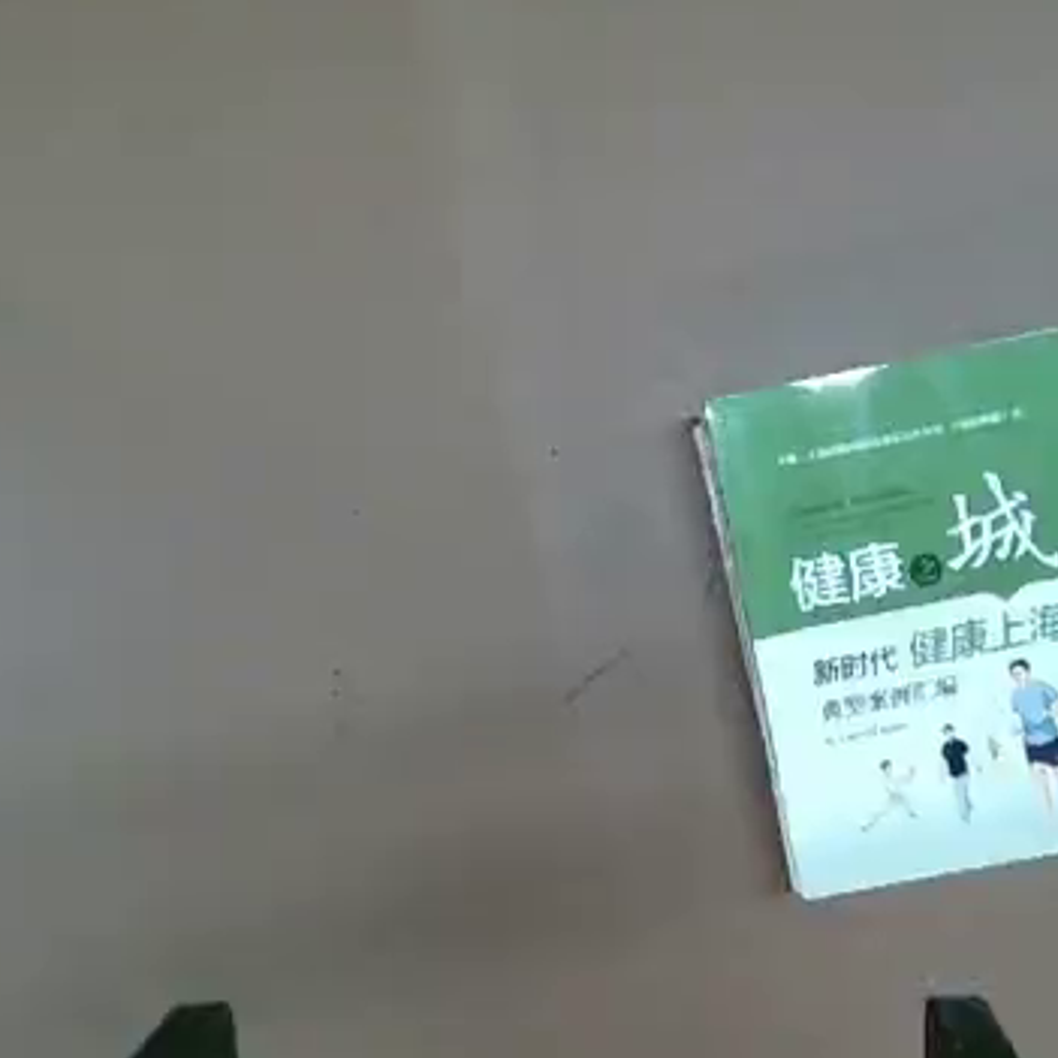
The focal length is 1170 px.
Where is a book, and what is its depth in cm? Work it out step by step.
Location: (908, 516)
Endpoints: (881, 365), (975, 866)
Size in pixels = √((975 - 881)² + (866 - 365)²) = 510 px
Real size ≈ 23.8 cm
Distance = focal length · real size / size in pixels = 1170 · 23.8 / 510 = 54.6 cm
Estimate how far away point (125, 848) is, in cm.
59.2
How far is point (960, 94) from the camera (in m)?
0.574
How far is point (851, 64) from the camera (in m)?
0.573
